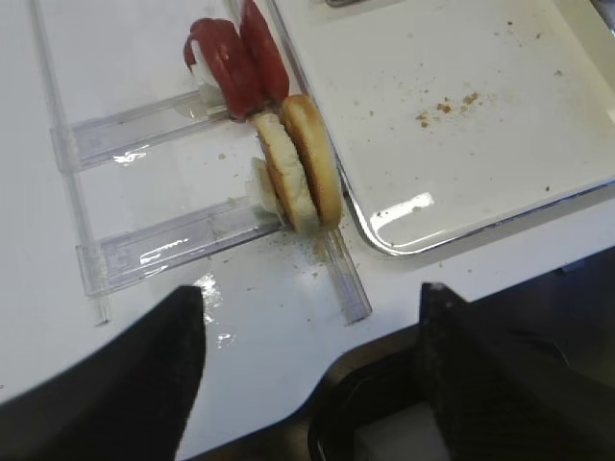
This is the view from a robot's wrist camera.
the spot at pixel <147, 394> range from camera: 0.083 metres.
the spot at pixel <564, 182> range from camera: 0.366 metres.
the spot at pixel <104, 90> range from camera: 0.391 metres.
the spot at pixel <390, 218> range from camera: 0.355 metres.
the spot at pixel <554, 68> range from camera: 0.398 metres.
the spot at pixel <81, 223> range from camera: 0.354 metres.
